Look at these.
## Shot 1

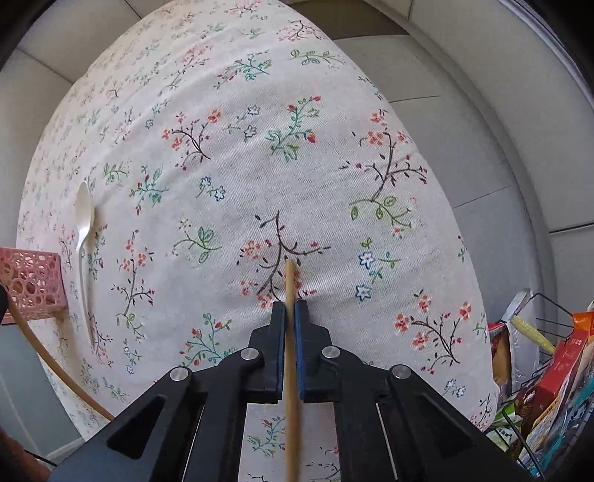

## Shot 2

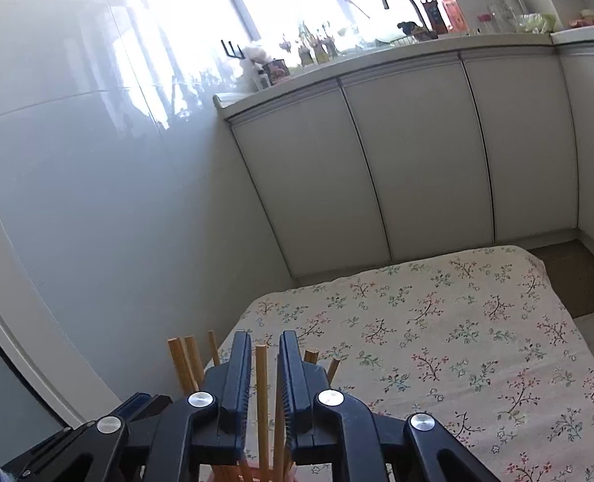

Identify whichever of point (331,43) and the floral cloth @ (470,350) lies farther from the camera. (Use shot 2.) Point (331,43)
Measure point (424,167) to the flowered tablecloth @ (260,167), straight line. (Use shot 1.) About 10.4 centimetres
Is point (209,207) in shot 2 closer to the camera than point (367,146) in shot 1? No
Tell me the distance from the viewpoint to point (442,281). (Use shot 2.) About 48.5 centimetres
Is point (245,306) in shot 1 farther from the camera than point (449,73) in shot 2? No
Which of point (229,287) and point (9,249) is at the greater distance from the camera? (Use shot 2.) Point (229,287)
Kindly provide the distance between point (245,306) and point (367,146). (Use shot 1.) About 12.2 centimetres
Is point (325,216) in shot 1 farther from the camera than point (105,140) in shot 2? No
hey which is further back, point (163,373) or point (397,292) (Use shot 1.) Point (163,373)
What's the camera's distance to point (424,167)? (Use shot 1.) About 12.0 centimetres
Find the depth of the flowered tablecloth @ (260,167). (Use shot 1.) About 13.4 centimetres
